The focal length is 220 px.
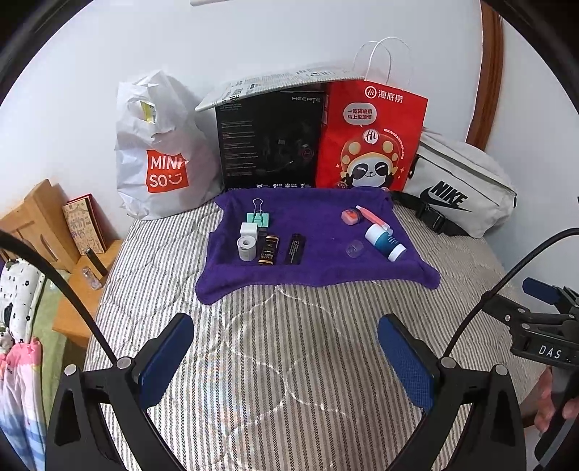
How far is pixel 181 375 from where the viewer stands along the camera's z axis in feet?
0.761

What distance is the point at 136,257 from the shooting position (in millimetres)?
363

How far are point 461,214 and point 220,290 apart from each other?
55.9 cm

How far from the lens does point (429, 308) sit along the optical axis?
30.6cm

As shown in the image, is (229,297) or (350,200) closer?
(229,297)

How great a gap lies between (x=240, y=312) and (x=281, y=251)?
12.7 centimetres

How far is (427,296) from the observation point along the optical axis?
0.321 m

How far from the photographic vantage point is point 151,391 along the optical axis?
0.060m

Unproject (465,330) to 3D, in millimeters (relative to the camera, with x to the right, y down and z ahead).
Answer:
(306, 135, 269)

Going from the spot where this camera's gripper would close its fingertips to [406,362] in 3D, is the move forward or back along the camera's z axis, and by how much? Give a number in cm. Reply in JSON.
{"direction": "back", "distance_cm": 5.3}

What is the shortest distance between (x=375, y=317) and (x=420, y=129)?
0.420m

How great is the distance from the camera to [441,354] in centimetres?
24.6

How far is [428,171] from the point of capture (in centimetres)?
43.3

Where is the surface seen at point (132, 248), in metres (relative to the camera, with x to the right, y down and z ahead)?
(-0.314, -0.006, 0.377)

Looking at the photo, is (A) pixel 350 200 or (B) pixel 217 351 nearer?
(B) pixel 217 351

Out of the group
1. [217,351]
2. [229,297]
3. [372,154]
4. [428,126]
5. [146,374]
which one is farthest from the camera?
[428,126]

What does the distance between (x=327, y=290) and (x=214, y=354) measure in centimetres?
18.8

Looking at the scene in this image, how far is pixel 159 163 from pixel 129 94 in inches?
5.88

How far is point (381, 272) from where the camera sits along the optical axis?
0.328 m

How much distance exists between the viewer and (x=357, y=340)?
10.85 inches

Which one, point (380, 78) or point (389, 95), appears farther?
point (380, 78)

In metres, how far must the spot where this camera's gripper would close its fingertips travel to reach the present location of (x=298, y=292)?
0.200

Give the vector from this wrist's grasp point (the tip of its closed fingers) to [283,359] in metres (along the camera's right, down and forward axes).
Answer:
(-0.003, 0.101, 0.128)

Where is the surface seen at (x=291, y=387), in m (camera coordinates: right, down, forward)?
(0.007, 0.164, 0.233)

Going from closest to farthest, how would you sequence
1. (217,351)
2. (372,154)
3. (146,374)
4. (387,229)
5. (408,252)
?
(146,374) → (217,351) → (408,252) → (387,229) → (372,154)

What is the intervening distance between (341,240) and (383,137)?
25.0 cm

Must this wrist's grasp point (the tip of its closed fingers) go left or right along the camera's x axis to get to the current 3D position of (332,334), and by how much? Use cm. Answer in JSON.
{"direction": "right", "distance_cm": 6.4}
